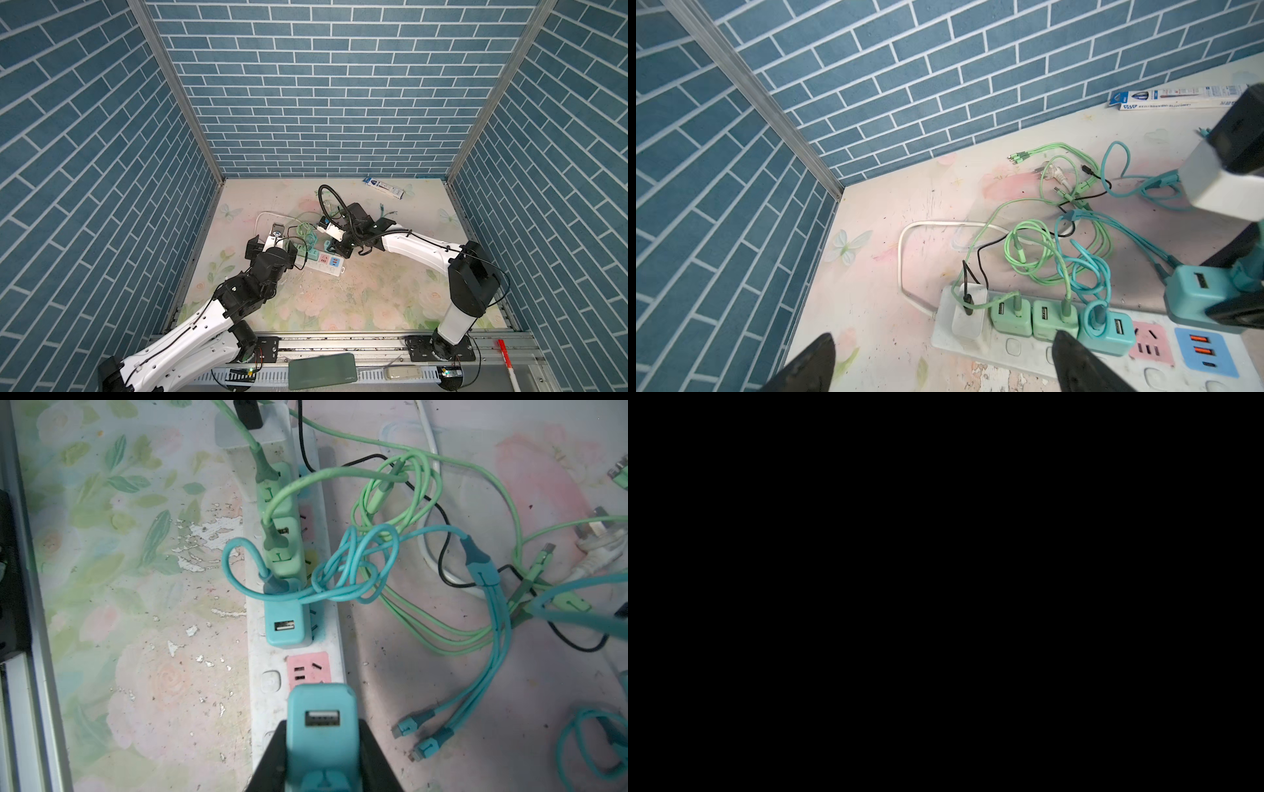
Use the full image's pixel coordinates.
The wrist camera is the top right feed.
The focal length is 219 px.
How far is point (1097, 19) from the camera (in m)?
0.440
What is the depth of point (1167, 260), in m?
0.281
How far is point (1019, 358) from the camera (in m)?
0.245
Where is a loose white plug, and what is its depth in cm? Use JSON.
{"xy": [1055, 173], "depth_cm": 41.3}
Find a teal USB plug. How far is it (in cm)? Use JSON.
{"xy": [1196, 295], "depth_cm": 15.5}
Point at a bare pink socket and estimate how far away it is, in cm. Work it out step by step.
Position in the image: (1150, 343)
Opposite edges: (1150, 359), (1157, 325)
Size in pixels = √((1157 − 1150)² + (359 − 325)²) = 35 px
True size ≈ 3.4 cm
Distance from the camera = focal length × true size ÷ size in pixels = 219 × 3.4 ÷ 35 = 21.3 cm
